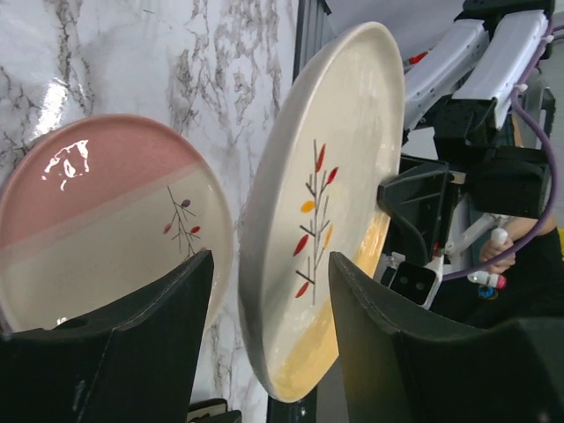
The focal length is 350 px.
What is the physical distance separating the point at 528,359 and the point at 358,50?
0.547 ft

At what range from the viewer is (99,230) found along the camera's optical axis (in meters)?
0.253

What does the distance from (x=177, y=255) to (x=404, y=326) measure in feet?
0.892

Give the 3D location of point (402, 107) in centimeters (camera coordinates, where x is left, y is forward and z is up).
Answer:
(-8.3, 24.3, 7.7)

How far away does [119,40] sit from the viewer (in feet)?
0.944

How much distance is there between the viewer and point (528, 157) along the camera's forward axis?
1.140ft

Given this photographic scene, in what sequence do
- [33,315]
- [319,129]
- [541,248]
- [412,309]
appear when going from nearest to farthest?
[412,309]
[319,129]
[33,315]
[541,248]

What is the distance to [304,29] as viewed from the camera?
60.1 cm

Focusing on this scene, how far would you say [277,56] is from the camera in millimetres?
514

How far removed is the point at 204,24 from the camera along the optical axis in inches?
15.02

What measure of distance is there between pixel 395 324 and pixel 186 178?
28.9 centimetres

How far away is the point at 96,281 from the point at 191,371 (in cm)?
16.8

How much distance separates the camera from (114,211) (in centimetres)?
26.4

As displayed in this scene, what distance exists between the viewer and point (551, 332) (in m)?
0.033

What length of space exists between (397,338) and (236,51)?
440 millimetres

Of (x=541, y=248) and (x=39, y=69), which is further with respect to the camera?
(x=541, y=248)

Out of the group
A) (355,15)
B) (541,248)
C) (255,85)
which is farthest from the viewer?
(541,248)

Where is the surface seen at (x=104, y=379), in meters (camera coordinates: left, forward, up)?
(0.033, 0.062, -0.030)

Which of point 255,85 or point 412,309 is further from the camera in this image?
point 255,85

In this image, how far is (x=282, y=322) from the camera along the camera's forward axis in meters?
0.161

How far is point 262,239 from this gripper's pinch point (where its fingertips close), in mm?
34

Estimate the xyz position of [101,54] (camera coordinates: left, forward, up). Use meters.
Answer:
(0.146, 0.274, 0.129)

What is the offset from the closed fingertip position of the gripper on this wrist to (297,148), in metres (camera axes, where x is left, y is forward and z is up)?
(-0.011, -0.030, 0.042)

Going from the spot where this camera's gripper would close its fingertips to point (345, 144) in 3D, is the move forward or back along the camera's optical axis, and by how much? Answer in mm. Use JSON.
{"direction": "forward", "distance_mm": 44}

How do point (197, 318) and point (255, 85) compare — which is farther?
point (255, 85)

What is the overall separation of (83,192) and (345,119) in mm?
190

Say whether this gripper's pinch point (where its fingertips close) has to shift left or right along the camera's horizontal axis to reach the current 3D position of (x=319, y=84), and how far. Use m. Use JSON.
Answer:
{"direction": "right", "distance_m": 0.019}
